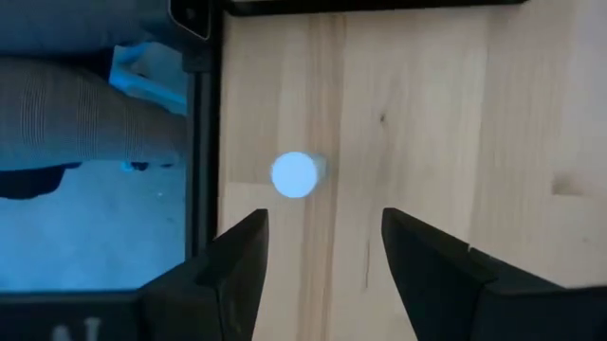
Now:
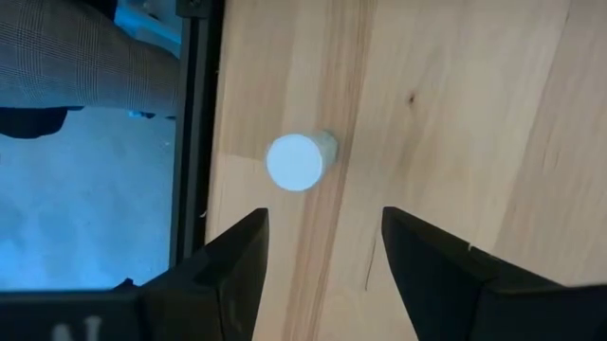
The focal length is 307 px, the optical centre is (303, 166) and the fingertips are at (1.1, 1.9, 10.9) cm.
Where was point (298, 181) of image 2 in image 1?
[298, 190]
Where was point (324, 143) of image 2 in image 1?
[315, 158]
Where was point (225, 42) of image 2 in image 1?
[224, 87]
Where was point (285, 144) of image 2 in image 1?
[285, 159]
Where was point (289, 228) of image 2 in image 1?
[293, 240]
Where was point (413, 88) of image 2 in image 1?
[382, 110]
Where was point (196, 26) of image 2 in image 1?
[200, 78]
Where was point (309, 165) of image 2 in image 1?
[306, 173]
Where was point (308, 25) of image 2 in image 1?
[292, 66]
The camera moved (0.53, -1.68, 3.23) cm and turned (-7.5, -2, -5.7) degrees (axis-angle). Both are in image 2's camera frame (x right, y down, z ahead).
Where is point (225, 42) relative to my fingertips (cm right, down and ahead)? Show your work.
Same point in image 1: (224, 87)
Lens distortion: small
Without the rotation = (224, 87) rotated by (7.5, 2, 5.7) degrees = (243, 36)
Parallax in x = 243 - 225 = 18 px
Pixels from centre = 243 - 303 = -60 px
Depth = (focal length · move right - pixels from centre · move ahead) / parallax = (307 · 0.53 - (-60) · 3.23) / 18 = (162.71 - (-193.8)) / 18 = 356.51 / 18 = 19.8 cm
Right of the camera = (x - centre x) · depth / focal length = (225 - 303) · 19.8 / 307 = -5.0 cm
Down from the camera = (y - centre y) · depth / focal length = (42 - 166) · 19.8 / 307 = -8.0 cm
Offset = (right, down, depth) - fingertips = (-5.0, -8.0, 19.8) - (1.1, 1.9, 10.9) = (-6.1, -9.9, 8.9) cm
Would the fingertips close on that exact spot? no
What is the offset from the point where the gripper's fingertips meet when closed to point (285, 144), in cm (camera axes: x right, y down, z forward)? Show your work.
Same point in image 1: (285, 159)
Lens distortion: small
Without the rotation = (285, 159) rotated by (7.5, 2, 5.7) degrees = (298, 117)
Parallax in y = 117 - 144 = -27 px
Pixels from centre = 117 - 166 = -49 px
Depth = (focal length · move down - pixels from centre · move ahead) / parallax = (307 · (-1.68) - (-49) · 3.23) / (-27) = (-515.76 - (-158.27)) / (-27) = -357.49 / (-27) = 13.2 cm
Right of the camera = (x - centre x) · depth / focal length = (285 - 303) · 13.2 / 307 = -0.8 cm
Down from the camera = (y - centre y) · depth / focal length = (144 - 166) · 13.2 / 307 = -0.9 cm
Offset = (right, down, depth) - fingertips = (-0.8, -0.9, 13.2) - (1.1, 1.9, 10.9) = (-1.9, -2.8, 2.3) cm
Would the fingertips close on that exact spot? no
